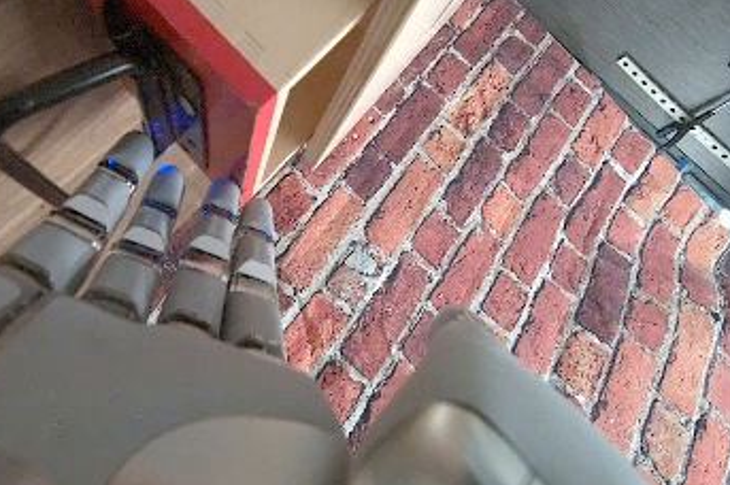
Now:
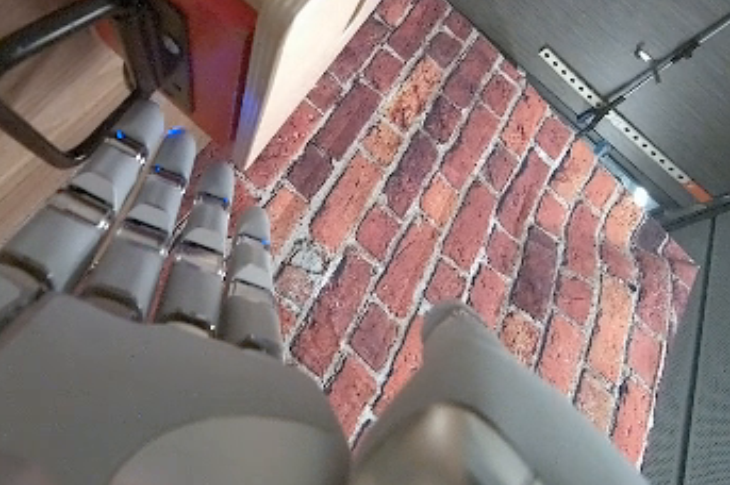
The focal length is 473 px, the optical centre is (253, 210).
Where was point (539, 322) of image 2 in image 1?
[607, 345]
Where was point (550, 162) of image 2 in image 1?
[626, 177]
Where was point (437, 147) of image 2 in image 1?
[502, 156]
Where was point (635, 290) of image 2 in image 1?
[718, 319]
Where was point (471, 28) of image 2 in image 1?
[544, 33]
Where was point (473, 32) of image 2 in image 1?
[547, 38]
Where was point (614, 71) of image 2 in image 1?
[702, 83]
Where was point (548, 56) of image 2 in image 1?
[626, 65]
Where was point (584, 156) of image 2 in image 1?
[665, 172]
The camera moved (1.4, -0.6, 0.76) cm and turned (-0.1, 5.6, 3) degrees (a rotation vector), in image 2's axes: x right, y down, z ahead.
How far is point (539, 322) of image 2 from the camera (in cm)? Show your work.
In image 1: (607, 345)
Lens distortion: small, but non-square pixels can throw off triangulation
Estimated depth ~ 77.3 cm
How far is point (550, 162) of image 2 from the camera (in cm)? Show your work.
In image 1: (626, 177)
Lens distortion: small
Corrected for the turn = (626, 177) rotated by (0.1, -5.6, -3) degrees = (554, 161)
Parallax in x = 554 - 550 = 4 px, too small to triangulate
Estimated depth ~ 94.9 cm
